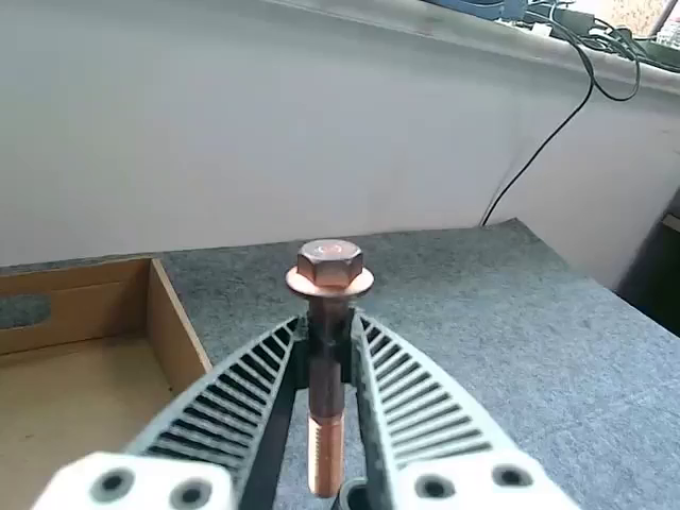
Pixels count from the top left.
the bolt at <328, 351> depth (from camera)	11.6 cm
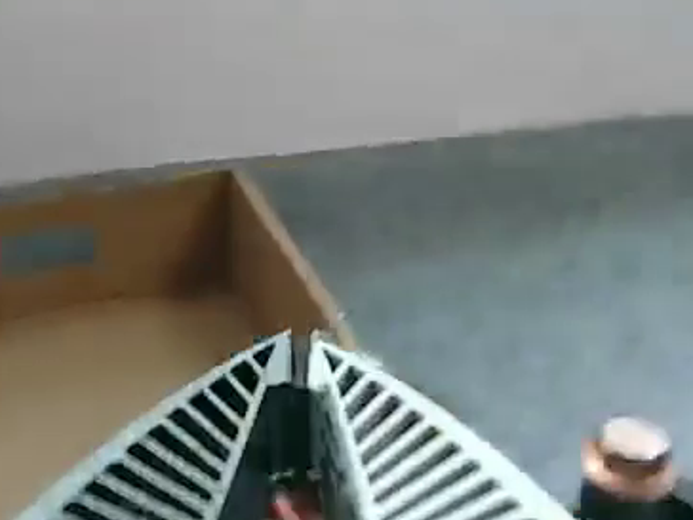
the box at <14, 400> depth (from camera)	35.9 cm
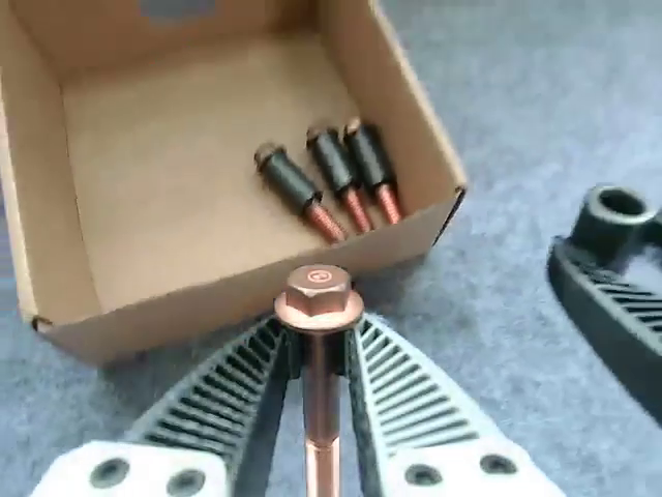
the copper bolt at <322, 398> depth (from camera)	12.8 cm
